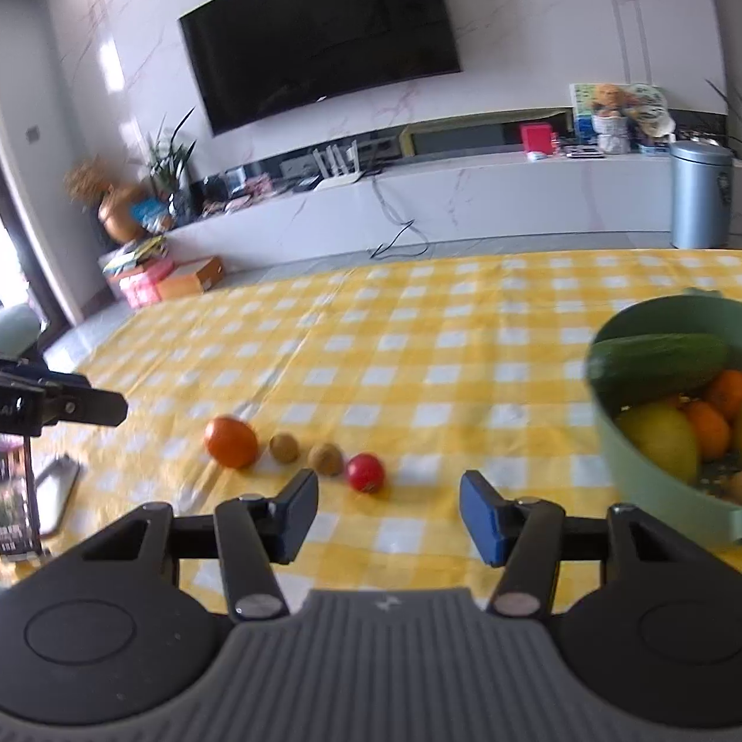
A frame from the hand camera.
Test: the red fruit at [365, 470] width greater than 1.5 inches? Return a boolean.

false

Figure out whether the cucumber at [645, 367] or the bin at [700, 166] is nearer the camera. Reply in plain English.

Of the bin at [700, 166] and the cucumber at [645, 367], the lower depth value goes to the cucumber.

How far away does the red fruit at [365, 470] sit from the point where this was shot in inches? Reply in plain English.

The depth of the red fruit at [365, 470] is 11.9 inches.

